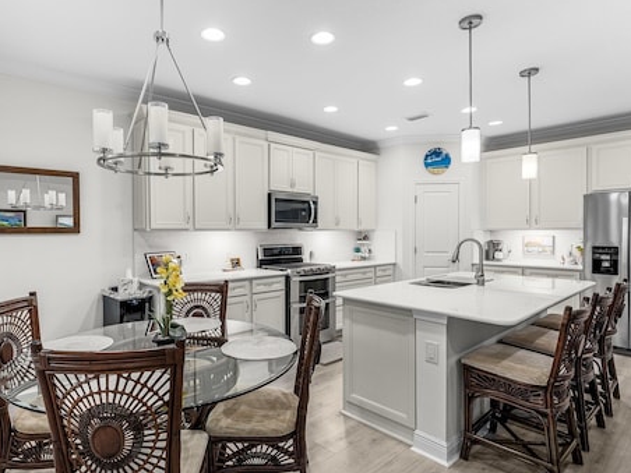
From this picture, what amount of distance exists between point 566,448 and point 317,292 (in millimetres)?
2803

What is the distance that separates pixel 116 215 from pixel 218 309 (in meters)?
1.61

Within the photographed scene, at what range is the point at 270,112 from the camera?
4626 mm

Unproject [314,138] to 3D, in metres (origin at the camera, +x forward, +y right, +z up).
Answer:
(5.66, -0.03, 1.37)

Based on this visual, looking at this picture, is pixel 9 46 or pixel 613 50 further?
pixel 613 50

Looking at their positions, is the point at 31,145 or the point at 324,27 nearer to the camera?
the point at 324,27

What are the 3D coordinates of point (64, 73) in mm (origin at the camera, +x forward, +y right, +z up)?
(3250, -2145, 1395)

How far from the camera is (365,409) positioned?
9.64 ft

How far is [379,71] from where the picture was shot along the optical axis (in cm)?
349

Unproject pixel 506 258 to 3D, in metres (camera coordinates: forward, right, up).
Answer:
(6.15, 2.74, -0.32)

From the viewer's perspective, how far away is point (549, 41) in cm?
303

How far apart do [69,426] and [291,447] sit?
41.4 inches

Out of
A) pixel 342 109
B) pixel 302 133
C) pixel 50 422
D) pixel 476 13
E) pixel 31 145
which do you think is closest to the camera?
pixel 50 422

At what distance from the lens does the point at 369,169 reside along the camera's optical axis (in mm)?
6123

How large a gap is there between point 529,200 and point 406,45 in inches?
141

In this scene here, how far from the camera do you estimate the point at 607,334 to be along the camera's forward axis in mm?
3102

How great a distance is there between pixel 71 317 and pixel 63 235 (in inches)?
29.2

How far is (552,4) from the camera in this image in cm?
253

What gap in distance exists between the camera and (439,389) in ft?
8.21

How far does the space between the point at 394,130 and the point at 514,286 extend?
2.93 metres

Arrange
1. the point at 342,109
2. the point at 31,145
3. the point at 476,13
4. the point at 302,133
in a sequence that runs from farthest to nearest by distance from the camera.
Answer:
the point at 302,133
the point at 342,109
the point at 31,145
the point at 476,13

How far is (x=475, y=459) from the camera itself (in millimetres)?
2540

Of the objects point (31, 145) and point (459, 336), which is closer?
point (459, 336)
